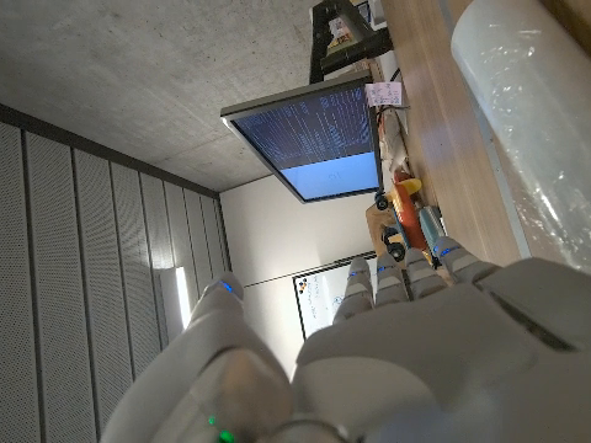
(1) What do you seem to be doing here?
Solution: Possibly reaching toward items on a desk
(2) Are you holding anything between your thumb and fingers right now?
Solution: No, nothing is visible between them.
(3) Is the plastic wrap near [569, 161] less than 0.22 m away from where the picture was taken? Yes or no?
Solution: yes
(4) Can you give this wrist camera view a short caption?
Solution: Robot hand near a cluttered desk with a monitor
